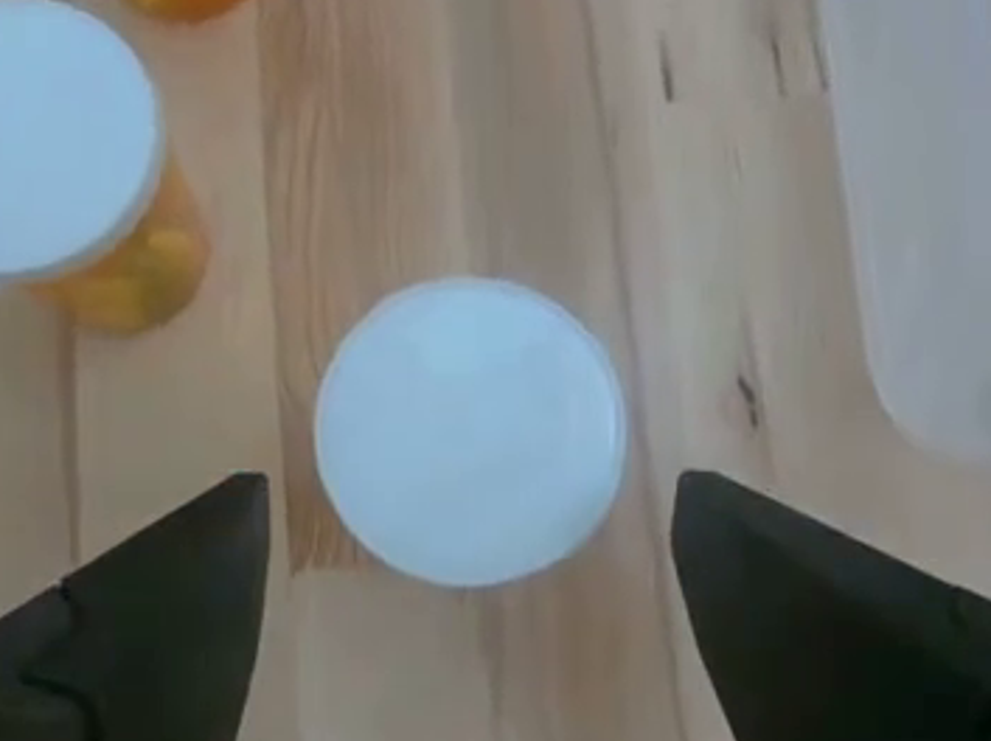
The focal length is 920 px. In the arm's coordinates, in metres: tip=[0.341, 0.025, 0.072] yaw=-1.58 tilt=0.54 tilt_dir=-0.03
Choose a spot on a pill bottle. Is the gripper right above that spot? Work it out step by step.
Pill bottle: pixel (470, 428)
Spot straight below the gripper: (463, 506)
Gap right in the picture ≈ 0.001 m
Gap up in the picture ≈ 0.011 m
Picture right, in the arm's axes = (cos(yaw), sin(yaw)) = (cos(-1.58), sin(-1.58)) = (-0.009, -1.000)
Picture up, in the arm's axes = (-sin(yaw), cos(yaw)) = (1.000, -0.009)
Move = gap right · picture right + gap up · picture up = 0.001 · (-0.009, -1.000) + 0.011 · (1.000, -0.009) = (0.011, -0.001) m
Goal = tip + move = (0.341, 0.025) + (0.011, -0.001) = (0.352, 0.024) m
Length of the move = √(0.011² + (-0.001)²) = 0.011 m
Lined up (within 0.02 m)? 0.011 < 0.02, so yes
